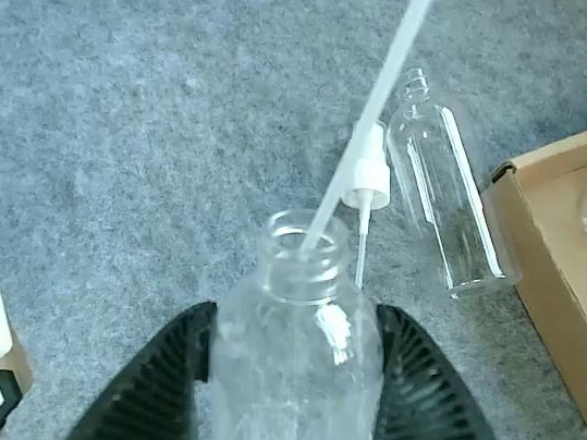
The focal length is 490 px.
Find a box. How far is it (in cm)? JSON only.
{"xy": [564, 303], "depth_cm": 20.4}
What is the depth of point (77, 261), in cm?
21.6
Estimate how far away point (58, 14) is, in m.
0.26
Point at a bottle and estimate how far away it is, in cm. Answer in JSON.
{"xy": [438, 187], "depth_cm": 24.9}
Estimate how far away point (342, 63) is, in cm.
26.9
